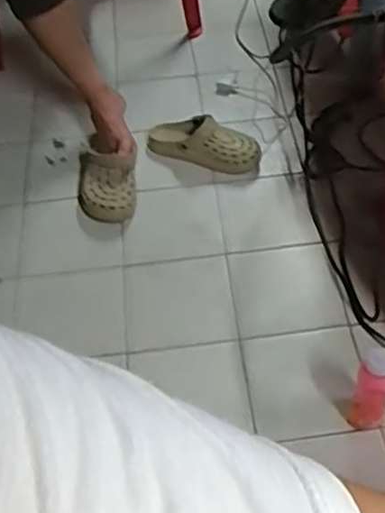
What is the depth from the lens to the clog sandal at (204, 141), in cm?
156.9
